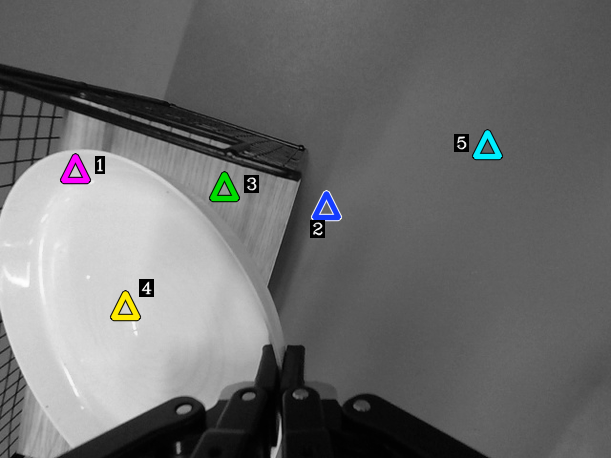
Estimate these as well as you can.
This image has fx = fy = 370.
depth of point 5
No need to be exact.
It's 382 mm away.

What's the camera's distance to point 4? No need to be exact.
It's roughly 184 mm from the lens.

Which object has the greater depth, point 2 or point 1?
Point 2, it's more distant.

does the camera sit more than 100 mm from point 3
yes

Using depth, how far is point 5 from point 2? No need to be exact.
Best guess: 179 mm.

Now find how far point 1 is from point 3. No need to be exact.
~88 mm

